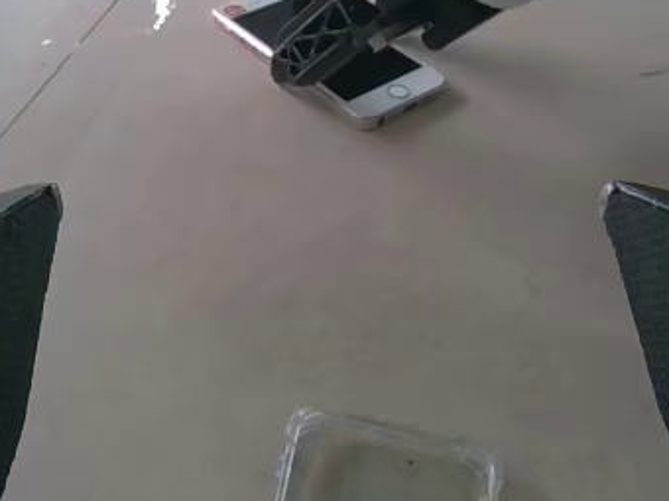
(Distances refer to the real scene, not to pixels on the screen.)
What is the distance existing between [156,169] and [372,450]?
13.8 centimetres

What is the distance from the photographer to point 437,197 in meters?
0.305

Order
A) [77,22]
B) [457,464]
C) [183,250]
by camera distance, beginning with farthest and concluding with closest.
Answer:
[77,22], [183,250], [457,464]

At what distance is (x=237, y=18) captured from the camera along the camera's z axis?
14.48 inches

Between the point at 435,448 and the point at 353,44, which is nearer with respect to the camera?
the point at 435,448

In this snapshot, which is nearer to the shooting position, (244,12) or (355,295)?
(355,295)

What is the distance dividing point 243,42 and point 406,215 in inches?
4.90

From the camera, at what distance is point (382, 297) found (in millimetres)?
267

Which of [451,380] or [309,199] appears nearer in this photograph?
[451,380]

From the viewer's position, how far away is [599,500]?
0.223m

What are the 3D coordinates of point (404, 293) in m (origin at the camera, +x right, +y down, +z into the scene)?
(0.023, 0.014, 0.269)

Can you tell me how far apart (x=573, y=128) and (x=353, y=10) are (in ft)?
0.361

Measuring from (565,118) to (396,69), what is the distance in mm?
77

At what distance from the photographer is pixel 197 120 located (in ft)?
1.047

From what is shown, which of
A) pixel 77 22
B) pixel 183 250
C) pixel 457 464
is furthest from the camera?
pixel 77 22

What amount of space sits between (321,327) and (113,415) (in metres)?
0.071

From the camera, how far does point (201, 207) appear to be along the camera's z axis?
0.288 m

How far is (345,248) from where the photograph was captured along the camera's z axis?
0.925ft

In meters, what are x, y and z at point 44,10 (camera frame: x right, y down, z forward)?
(-0.143, -0.119, 0.363)

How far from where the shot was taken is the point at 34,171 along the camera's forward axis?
285mm

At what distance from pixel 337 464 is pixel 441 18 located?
171 mm

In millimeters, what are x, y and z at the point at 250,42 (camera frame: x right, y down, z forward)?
(-39, -98, 353)

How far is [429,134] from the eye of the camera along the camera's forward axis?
0.331 m
